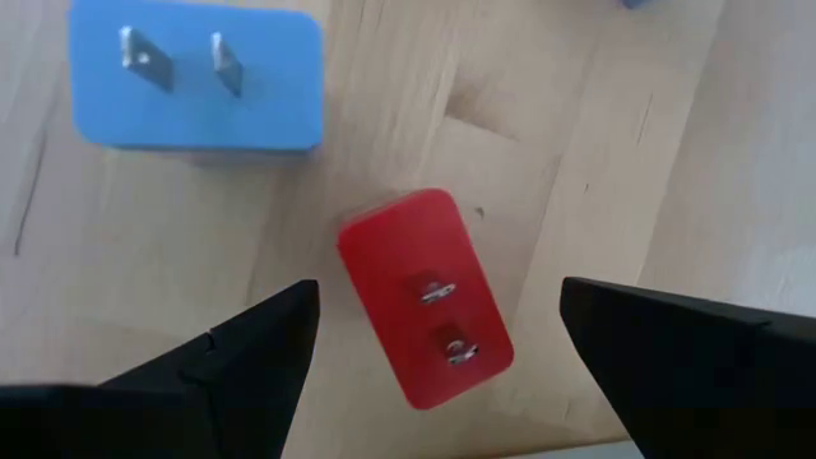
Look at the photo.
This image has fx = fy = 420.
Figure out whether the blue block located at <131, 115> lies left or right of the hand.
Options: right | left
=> left
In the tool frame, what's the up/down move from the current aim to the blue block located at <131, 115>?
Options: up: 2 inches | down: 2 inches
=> up: 2 inches
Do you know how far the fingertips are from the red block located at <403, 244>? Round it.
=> 1 inch
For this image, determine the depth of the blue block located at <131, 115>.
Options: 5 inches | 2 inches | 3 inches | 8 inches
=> 3 inches
